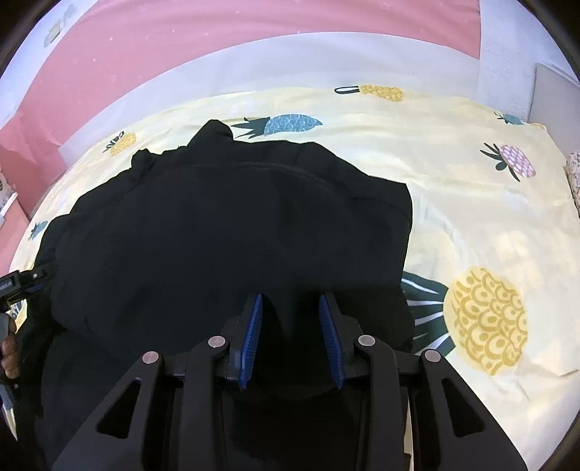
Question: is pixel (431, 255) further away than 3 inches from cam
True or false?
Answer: true

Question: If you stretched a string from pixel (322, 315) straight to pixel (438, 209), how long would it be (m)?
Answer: 0.19 metres

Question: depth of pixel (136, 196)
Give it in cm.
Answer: 18 centimetres

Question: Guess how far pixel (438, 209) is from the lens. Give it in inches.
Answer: 8 inches

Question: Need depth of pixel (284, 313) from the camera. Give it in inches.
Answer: 5 inches

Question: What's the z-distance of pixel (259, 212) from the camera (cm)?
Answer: 15 centimetres

